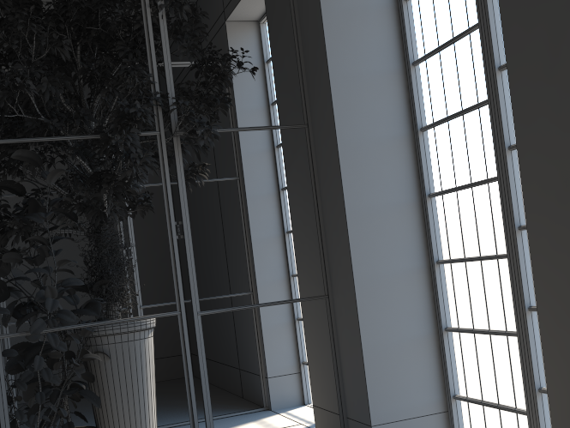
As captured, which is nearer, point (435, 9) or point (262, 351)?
point (435, 9)

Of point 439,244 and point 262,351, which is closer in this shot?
point 439,244

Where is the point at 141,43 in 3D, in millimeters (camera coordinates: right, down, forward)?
(-983, -1167, 5280)

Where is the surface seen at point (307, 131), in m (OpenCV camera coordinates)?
(0.15, -0.54, 5.06)

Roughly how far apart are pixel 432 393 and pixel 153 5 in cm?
298

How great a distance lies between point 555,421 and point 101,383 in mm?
3264

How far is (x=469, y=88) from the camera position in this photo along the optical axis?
432cm

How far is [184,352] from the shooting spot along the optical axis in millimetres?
4633

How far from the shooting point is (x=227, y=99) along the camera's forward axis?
561cm

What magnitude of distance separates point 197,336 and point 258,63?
11.9 feet

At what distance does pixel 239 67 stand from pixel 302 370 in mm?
3115

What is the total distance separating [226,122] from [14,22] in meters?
2.98

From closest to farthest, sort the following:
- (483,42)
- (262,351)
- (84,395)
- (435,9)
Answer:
(483,42) → (435,9) → (84,395) → (262,351)

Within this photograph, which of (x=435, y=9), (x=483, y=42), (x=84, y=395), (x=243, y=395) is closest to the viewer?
(x=483, y=42)

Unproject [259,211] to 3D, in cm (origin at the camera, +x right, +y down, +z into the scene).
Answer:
(-25, -2, 734)

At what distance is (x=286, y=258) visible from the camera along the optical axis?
290 inches

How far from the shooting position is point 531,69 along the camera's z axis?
2933mm

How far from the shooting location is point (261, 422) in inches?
262

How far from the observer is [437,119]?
4660 millimetres

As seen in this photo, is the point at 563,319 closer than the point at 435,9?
Yes

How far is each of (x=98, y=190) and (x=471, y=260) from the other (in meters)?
2.42

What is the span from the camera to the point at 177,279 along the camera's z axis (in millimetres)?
4666

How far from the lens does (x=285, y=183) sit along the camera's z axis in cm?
733
